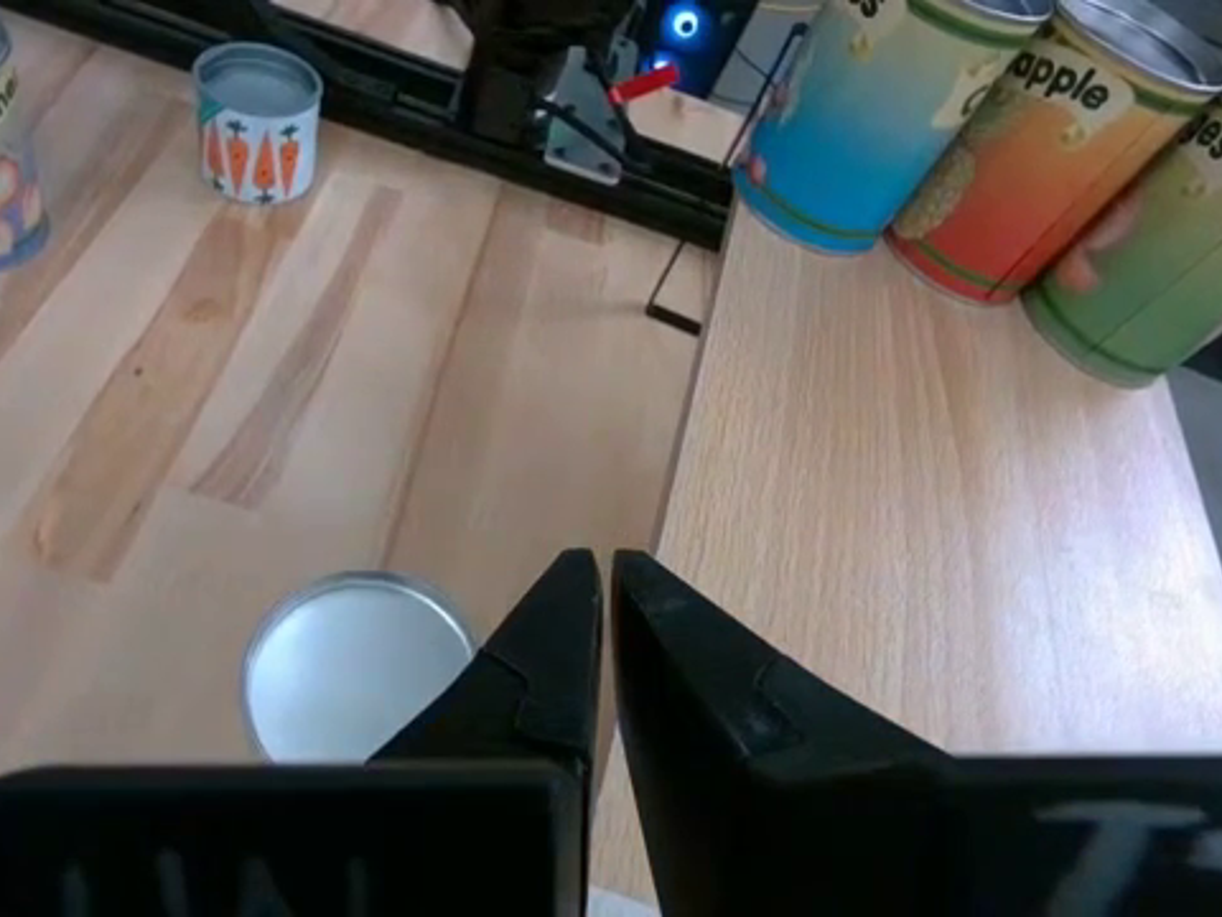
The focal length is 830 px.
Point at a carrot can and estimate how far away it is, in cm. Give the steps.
Pixel: (255, 80)
Edge pixels: (199, 123), (316, 123)
Span in the image = 316 − 199 = 117 px
Physical span ≈ 5.9 cm
Depth = focal length × physical span ÷ span in the image = 830 × 5.9 ÷ 117 = 41.9 cm
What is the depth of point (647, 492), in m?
0.42
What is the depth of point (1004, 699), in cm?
22.4
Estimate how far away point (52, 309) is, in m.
0.38
